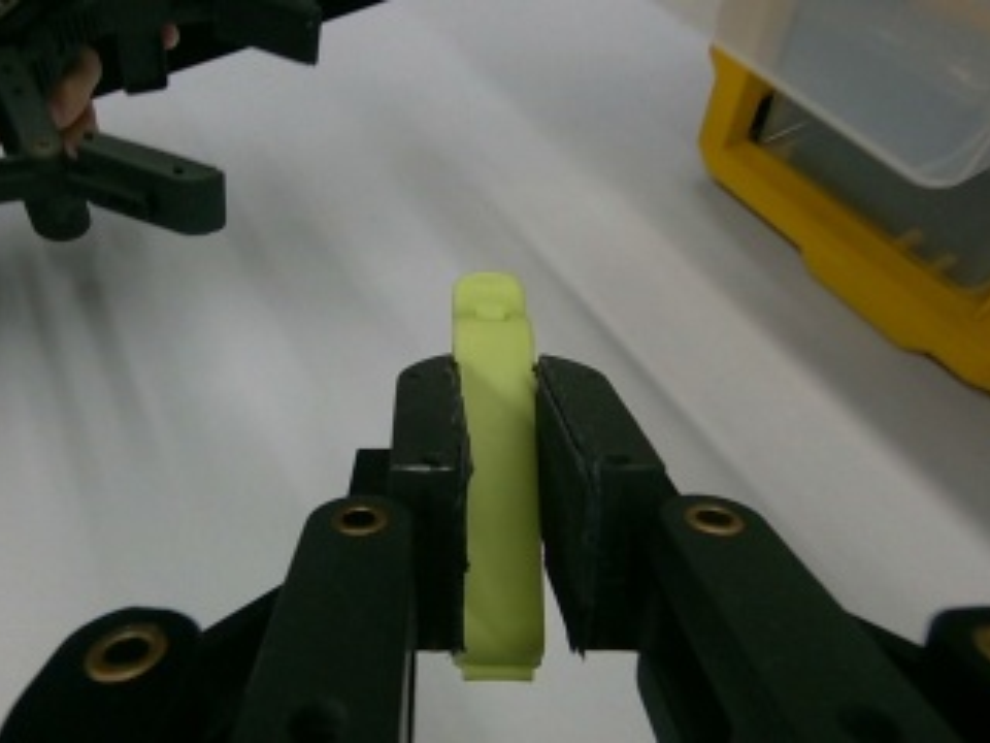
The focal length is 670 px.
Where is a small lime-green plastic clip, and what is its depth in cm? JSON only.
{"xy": [499, 657], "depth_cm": 7.7}
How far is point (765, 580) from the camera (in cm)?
5.9
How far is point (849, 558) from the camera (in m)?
0.220
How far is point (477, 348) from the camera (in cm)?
9.4
